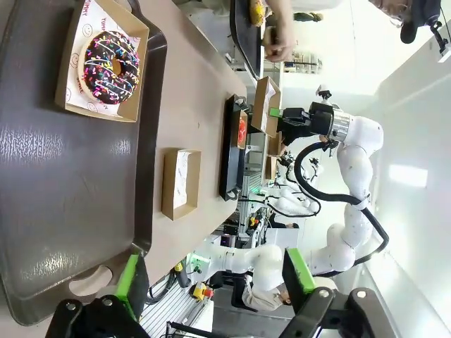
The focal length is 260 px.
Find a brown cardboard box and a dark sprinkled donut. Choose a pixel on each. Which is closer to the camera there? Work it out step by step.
Brown cardboard box: pixel (170, 208), depth: about 51.6 cm
Dark sprinkled donut: pixel (111, 88), depth: about 27.0 cm
Compare the depths: 27.0 < 51.6
Closer to the camera: dark sprinkled donut
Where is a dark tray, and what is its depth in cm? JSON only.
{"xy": [75, 216], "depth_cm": 29.1}
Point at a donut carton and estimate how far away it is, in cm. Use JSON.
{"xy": [96, 17], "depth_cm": 25.1}
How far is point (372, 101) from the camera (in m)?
3.883
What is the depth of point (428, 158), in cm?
223.9
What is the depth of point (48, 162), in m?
0.243
